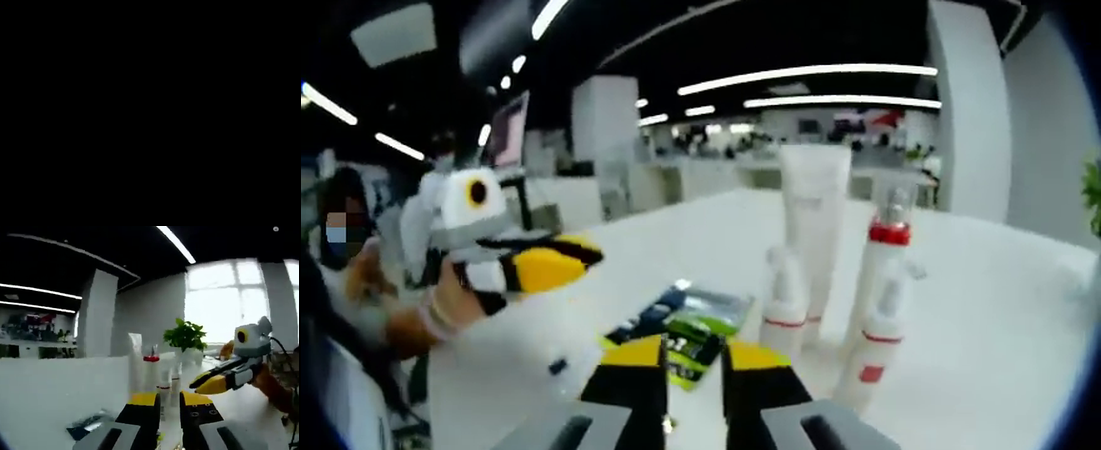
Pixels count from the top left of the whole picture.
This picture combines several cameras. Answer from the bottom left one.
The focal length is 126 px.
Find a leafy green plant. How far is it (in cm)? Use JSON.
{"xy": [185, 335], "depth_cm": 99.4}
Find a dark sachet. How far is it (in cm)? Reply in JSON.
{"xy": [90, 425], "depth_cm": 16.0}
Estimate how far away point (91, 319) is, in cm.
246.1
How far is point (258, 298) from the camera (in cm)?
191.2
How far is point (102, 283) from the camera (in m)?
2.66
